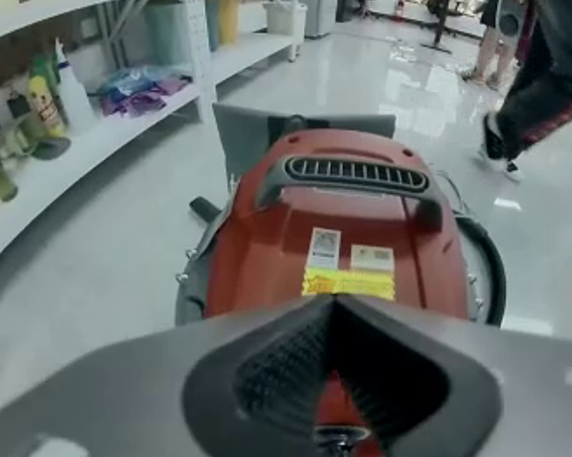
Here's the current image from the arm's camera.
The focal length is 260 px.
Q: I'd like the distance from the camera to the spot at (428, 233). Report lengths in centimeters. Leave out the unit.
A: 17.6
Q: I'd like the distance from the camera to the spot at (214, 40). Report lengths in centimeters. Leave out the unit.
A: 115.5
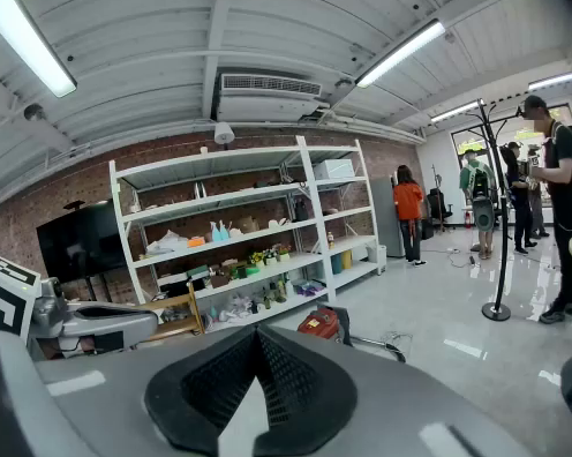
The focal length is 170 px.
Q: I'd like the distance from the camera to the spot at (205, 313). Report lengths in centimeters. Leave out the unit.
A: 158.4
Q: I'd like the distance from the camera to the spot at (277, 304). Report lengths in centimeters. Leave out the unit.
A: 177.0
